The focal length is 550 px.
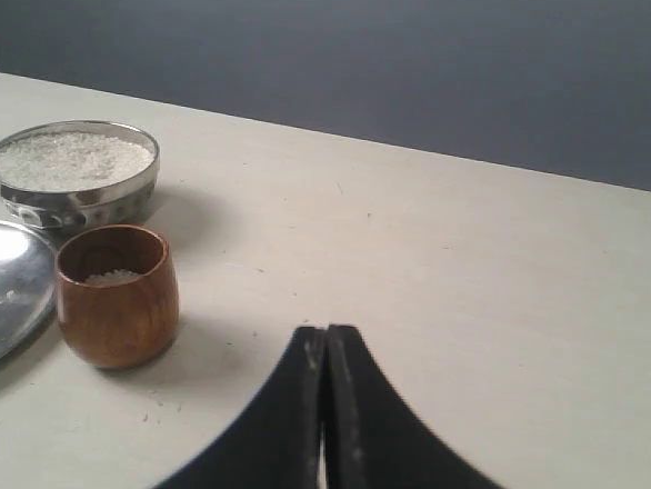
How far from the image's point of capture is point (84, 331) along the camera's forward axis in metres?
0.34

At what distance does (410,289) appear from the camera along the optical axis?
0.47m

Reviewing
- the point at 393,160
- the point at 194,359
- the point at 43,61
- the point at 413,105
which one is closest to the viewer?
the point at 194,359

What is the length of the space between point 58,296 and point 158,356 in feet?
0.26

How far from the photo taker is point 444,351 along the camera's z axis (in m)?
0.41

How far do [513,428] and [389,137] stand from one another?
657 millimetres

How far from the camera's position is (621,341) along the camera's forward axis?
0.44 metres

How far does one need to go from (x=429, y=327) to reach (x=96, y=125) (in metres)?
0.37

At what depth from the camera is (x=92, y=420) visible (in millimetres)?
343

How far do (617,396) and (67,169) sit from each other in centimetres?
47.9

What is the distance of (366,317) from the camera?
43.6 centimetres

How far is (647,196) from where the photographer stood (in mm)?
643

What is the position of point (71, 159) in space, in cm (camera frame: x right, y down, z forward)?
(-23.5, -7.9, 50.9)

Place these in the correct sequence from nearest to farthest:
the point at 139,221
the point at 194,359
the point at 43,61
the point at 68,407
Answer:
the point at 68,407 → the point at 194,359 → the point at 139,221 → the point at 43,61

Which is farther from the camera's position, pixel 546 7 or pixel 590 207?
pixel 546 7

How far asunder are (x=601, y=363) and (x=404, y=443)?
0.40 metres

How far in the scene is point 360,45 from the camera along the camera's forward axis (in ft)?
2.84

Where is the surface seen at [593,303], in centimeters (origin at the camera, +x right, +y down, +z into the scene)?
(23.0, 5.1, 47.3)

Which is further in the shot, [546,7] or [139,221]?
[546,7]

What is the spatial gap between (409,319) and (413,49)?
55.9 centimetres

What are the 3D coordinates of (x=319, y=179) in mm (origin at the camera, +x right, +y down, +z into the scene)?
(-7, -73, 614)

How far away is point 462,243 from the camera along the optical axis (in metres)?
0.53

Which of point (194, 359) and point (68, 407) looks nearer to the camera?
point (68, 407)
